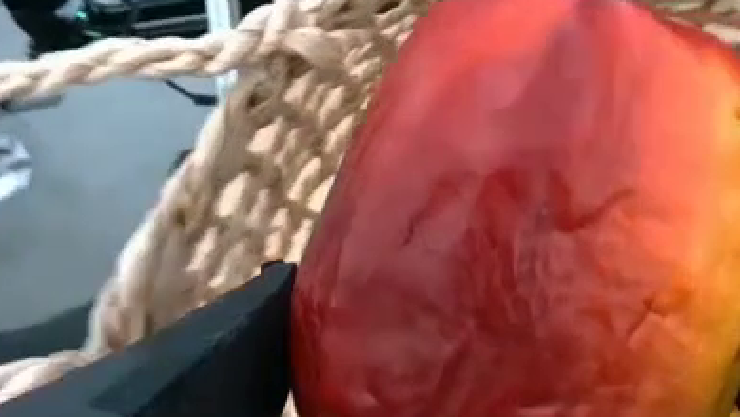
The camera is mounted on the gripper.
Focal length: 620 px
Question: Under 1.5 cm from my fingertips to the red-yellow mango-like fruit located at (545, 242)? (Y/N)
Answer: N

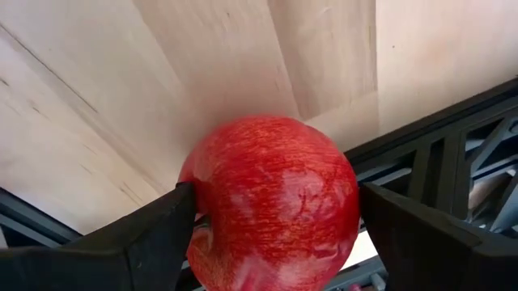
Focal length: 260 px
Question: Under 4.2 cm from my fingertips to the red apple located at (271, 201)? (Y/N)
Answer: Y

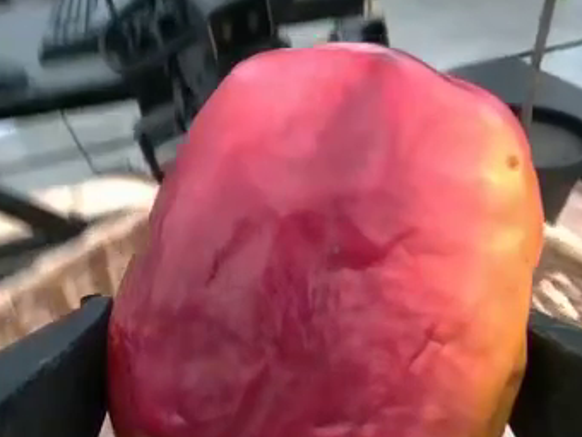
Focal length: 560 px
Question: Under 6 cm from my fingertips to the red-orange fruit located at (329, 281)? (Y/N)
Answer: Y

